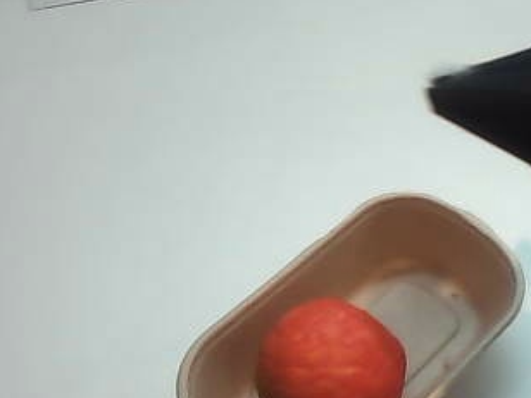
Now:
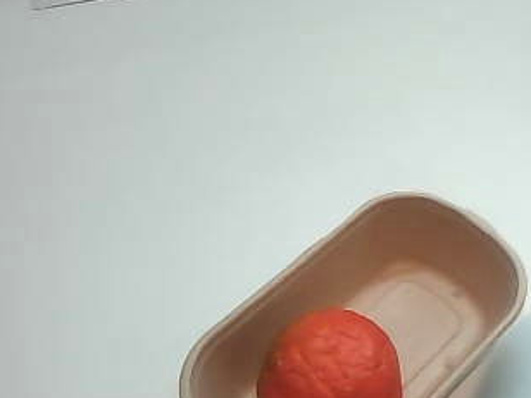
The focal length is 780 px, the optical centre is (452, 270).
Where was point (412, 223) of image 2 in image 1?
[411, 222]
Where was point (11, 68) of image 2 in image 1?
[8, 68]
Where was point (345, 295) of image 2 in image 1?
[344, 294]
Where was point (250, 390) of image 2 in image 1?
[248, 388]
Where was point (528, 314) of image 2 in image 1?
[526, 314]
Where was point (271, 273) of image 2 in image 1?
[269, 272]
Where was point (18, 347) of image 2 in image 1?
[15, 346]
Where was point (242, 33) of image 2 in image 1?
[240, 33]
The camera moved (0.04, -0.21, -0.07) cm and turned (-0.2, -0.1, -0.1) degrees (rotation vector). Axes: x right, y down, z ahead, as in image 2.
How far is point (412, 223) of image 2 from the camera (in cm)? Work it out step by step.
In image 1: (411, 222)
Lens distortion: small
With the camera's turn undone = (411, 222) rotated by (0.2, 0.1, 0.1) degrees = (412, 219)
Disparity in y = 219 - 223 = -4 px, too small to triangulate
Depth by eye ≈ 46.4 cm
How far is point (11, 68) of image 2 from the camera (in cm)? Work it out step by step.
In image 1: (8, 68)
Lens distortion: small
With the camera's turn undone = (8, 68) rotated by (0.2, 0.1, 0.1) degrees = (10, 65)
Disparity in y = 65 - 68 = -3 px, too small to triangulate
Depth by eye ≈ 56.1 cm
